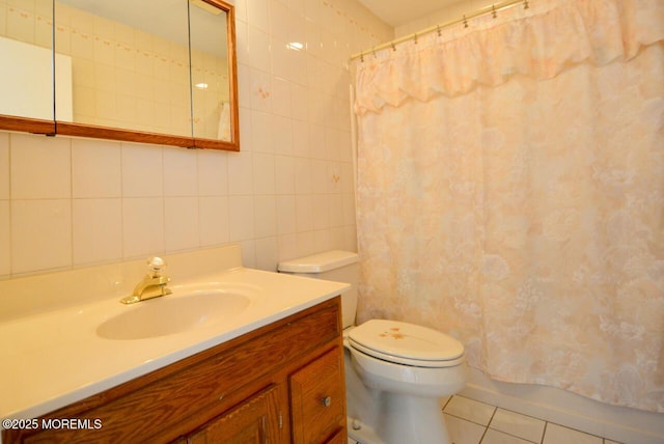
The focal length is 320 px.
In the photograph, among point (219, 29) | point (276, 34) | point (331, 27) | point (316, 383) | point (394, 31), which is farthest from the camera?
point (394, 31)

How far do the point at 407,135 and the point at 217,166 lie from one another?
977mm

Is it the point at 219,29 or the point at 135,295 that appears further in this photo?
the point at 219,29

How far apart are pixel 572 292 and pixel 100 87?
1843 mm

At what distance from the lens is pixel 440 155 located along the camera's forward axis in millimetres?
1577

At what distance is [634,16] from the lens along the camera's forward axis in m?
1.14

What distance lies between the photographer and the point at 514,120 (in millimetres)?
1385

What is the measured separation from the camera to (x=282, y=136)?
1454 mm

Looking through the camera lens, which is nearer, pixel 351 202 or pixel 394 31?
pixel 351 202

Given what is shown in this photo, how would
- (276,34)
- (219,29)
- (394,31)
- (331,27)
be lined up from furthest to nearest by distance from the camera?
(394,31), (331,27), (276,34), (219,29)

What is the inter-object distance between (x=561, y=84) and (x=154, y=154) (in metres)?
1.58

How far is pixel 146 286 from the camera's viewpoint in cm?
86

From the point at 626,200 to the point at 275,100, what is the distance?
4.80ft

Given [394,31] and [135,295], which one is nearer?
[135,295]

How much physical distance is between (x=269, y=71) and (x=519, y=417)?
6.38 feet

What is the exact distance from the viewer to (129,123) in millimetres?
946

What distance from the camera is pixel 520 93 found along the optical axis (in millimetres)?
1369

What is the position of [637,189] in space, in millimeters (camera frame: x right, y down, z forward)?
(1144, -122, 1185)

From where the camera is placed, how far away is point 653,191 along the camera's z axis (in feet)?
3.81

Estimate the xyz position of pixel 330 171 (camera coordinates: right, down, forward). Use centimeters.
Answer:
(-1, -28, 175)

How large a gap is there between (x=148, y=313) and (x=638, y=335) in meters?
1.70

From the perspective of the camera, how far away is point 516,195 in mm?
1383

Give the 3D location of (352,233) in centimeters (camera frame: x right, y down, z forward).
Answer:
(12, 7, 191)
